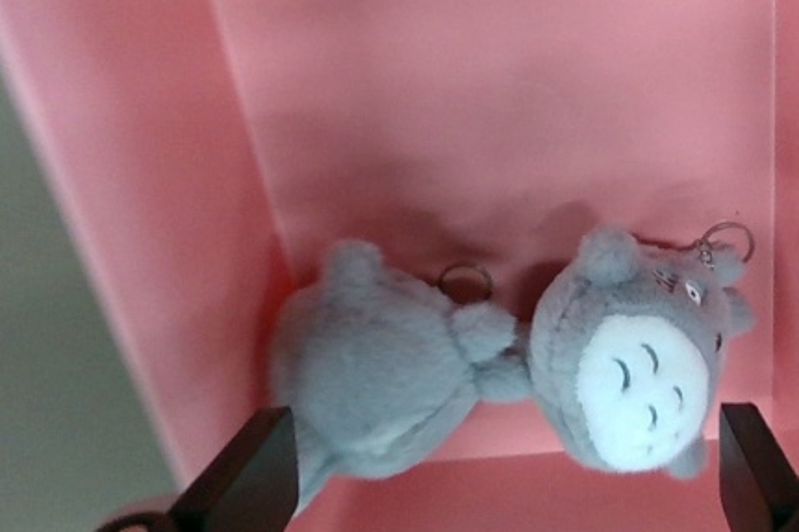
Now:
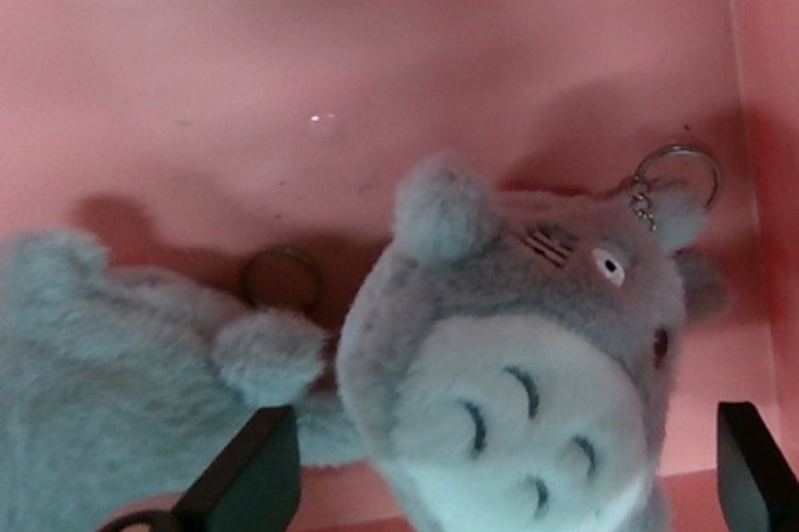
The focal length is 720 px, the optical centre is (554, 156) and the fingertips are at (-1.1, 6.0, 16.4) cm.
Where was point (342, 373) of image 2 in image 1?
[535, 342]
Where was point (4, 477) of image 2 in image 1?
[340, 384]
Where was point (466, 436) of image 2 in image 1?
[619, 380]
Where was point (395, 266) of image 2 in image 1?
[578, 283]
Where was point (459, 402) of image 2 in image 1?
[616, 361]
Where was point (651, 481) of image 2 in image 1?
[703, 424]
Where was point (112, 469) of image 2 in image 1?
[401, 386]
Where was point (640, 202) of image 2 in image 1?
[705, 256]
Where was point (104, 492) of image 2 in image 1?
[397, 398]
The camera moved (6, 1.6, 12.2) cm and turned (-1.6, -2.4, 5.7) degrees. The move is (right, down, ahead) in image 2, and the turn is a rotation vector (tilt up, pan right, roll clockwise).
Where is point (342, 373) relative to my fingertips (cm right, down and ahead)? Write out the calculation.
Match in image 1: (535, 342)
Lens distortion: small
Without the rotation = (535, 342) rotated by (1.6, 2.4, -5.7) degrees = (583, 320)
Parallax in x = 583 - 342 = 241 px
Pixels from centre = 583 - 554 = 29 px
Depth = (focal length * move right - pixels from centre * move ahead) / parallax = (720 * 6 - 29 * 12.2) / 241 = (4320 - 353.8) / 241 = 3966.2 / 241 = 16.5 cm
Right of the camera = (x - centre x) * depth / focal length = (342 - 554) * 16.5 / 720 = -4.9 cm
Down from the camera = (y - centre y) * depth / focal length = (373 - 156) * 16.5 / 720 = 5.0 cm
Offset = (right, down, depth) - fingertips = (-4.9, 5.0, 16.5) - (-1.1, 6.0, 16.4) = (-3.8, -1.0, 0.1) cm
Between the fingers? maybe
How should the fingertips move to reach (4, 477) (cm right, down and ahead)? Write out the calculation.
Match in image 1: (340, 384)
Lens distortion: small
Without the rotation = (340, 384) rotated by (1.6, 2.4, -5.7) degrees = (396, 378)
Parallax in x = 396 - 4 = 392 px
Pixels from centre = 396 - 554 = -158 px
Depth = (focal length * move right - pixels from centre * move ahead) / parallax = (720 * 6 - (-158) * 12.2) / 392 = (4320 - (-1927.6)) / 392 = 6247.6 / 392 = 15.9 cm
Right of the camera: about -12.3 cm
Down from the camera: about 7.2 cm
Offset = (right, down, depth) - fingertips = (-12.3, 7.2, 15.9) - (-1.1, 6.0, 16.4) = (-11.2, 1.2, -0.5) cm
Between the fingers? no
